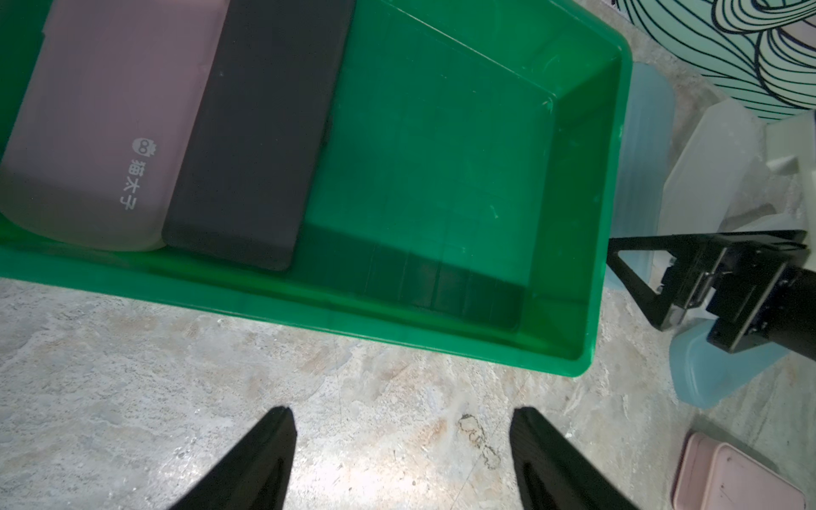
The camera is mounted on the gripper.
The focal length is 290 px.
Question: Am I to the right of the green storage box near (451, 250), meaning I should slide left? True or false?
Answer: false

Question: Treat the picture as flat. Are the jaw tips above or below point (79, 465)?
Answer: above

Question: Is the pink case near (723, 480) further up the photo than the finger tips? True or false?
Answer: false

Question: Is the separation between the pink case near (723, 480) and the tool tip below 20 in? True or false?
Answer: true

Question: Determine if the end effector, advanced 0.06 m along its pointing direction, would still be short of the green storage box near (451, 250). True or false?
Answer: true

